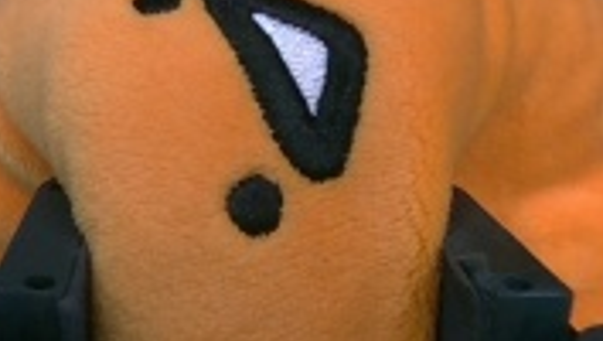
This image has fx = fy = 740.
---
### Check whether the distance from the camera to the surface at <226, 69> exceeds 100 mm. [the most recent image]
no

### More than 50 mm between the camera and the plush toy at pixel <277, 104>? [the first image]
yes

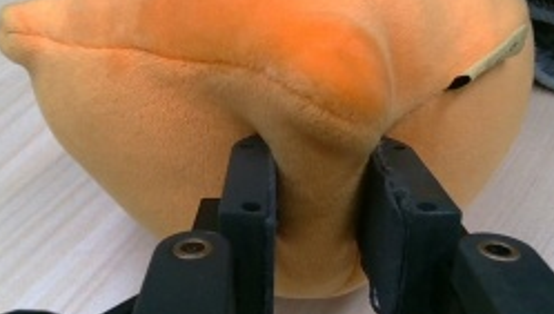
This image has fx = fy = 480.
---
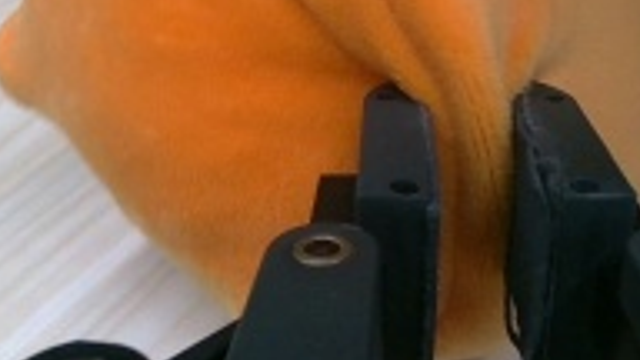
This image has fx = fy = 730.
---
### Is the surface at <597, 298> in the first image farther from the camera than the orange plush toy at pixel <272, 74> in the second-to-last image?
yes

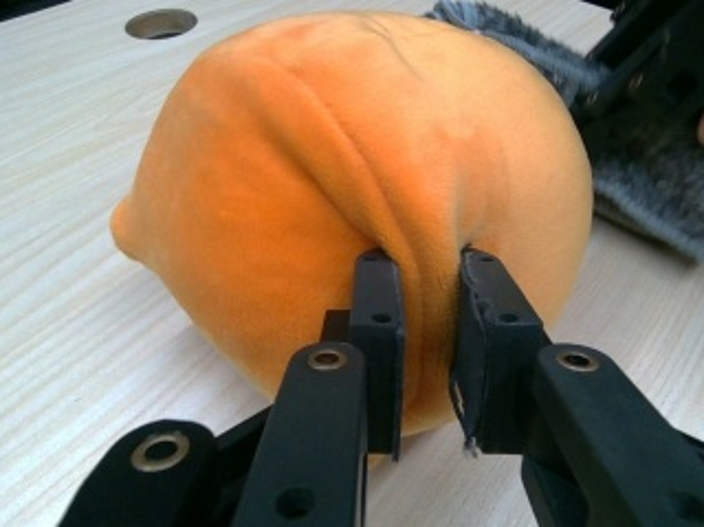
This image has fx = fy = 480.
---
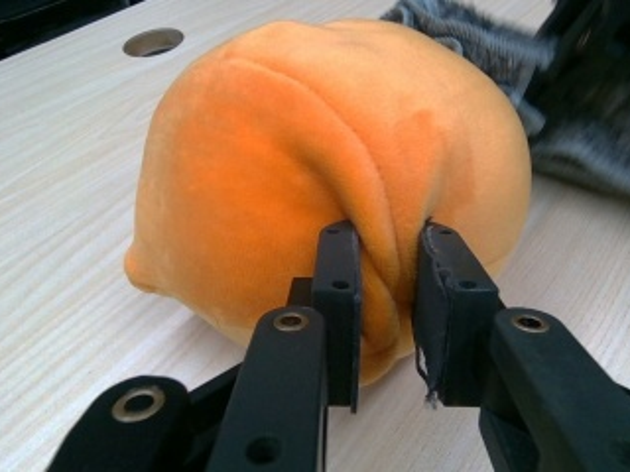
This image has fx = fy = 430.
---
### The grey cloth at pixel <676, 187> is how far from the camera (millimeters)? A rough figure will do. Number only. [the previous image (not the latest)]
176

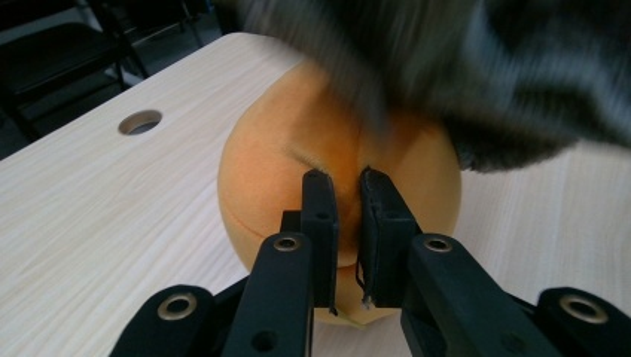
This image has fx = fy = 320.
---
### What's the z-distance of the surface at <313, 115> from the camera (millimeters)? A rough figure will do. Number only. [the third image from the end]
94

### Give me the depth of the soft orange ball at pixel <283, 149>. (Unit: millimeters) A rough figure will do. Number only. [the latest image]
111

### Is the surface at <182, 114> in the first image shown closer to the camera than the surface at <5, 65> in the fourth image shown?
yes

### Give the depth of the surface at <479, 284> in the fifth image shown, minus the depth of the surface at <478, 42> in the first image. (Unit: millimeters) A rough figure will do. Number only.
-20

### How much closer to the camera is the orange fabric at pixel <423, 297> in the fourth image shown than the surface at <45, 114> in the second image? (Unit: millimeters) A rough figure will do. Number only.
27

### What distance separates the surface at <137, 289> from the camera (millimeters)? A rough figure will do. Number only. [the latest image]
224

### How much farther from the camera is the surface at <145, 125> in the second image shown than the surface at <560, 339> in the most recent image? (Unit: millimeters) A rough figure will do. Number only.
52

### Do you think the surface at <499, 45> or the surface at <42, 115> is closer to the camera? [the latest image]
surface at <499, 45>

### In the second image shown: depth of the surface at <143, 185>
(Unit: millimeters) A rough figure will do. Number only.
116

